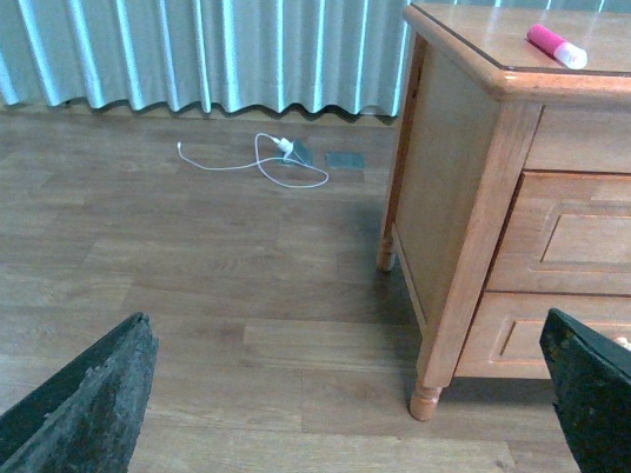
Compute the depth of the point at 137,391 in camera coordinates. 9.2cm.
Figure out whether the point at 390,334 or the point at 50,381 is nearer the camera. The point at 50,381.
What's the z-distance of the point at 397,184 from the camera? 87.4cm.
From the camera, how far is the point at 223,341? 80.9cm.
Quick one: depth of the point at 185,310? 87.1cm.
